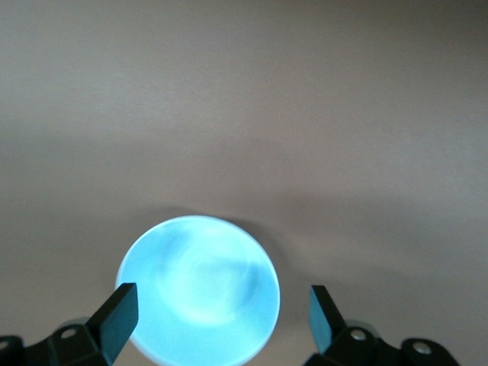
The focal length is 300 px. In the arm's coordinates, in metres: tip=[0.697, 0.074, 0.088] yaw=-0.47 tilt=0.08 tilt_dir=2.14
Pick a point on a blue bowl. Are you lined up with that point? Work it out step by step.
Blue bowl: at (206, 278)
Going straight down, the gripper lands at: (238, 249)
Offset right in the picture ≈ -0.028 m
Offset up in the picture ≈ -0.028 m
Picture right, in the arm's axes = (cos(yaw), sin(yaw)) = (cos(-0.47), sin(-0.47)) = (0.892, -0.453)
Picture up, in the arm's axes = (-sin(yaw), cos(yaw)) = (0.453, 0.892)
Move = offset right × picture right + offset up × picture up = -0.028 × (0.892, -0.453) + (-0.028) × (0.453, 0.892) = (-0.038, -0.012) m
Goal = tip + move = (0.697, 0.074) + (-0.038, -0.012) = (0.659, 0.062) m
Length of the move = √((-0.038)² + (-0.012)²) = 0.040 m
Lined up (within 0.02 m)? 0.040 ≥ 0.02, so no
